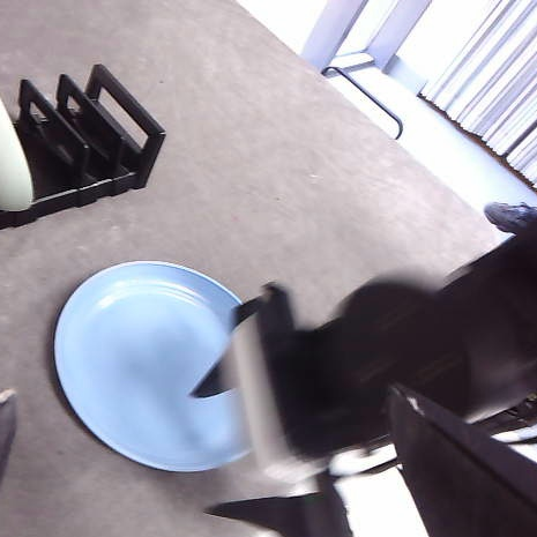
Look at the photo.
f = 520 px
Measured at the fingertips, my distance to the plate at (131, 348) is 35 centimeters.
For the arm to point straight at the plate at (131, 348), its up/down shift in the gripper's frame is 15 centimeters down.
